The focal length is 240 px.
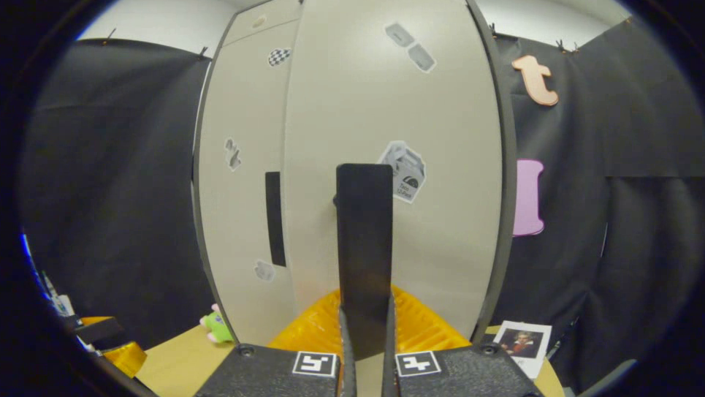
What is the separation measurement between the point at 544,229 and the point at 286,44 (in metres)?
0.976

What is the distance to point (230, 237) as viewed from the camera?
1.231 ft

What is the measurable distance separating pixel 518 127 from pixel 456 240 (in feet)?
2.243

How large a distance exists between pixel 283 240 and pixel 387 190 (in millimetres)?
238

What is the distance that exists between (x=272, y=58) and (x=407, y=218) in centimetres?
36.7

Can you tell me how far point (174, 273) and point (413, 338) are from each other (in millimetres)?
1230

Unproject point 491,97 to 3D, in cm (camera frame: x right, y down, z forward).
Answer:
(16.9, -14.2, 22.7)

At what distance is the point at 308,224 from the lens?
29.6 centimetres

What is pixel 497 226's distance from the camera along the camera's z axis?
9.66 inches

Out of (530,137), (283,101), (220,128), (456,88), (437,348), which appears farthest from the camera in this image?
(530,137)

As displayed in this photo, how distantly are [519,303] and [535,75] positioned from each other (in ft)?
3.427

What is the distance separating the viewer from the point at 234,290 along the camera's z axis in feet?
1.307

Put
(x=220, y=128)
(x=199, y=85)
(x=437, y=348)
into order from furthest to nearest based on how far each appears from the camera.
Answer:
(x=199, y=85) → (x=220, y=128) → (x=437, y=348)

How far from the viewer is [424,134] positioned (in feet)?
0.827

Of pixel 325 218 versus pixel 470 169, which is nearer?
pixel 470 169

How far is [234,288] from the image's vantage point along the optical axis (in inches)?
15.65

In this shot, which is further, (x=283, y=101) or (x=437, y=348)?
(x=283, y=101)

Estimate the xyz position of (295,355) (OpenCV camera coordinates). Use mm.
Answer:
(-20, 60, 61)

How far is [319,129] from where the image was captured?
11.15 inches

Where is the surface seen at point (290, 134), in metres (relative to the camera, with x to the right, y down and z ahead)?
(-0.084, -0.096, 0.297)

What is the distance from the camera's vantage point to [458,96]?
0.235 meters

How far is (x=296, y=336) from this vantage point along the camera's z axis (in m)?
0.081

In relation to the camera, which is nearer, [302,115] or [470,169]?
[470,169]
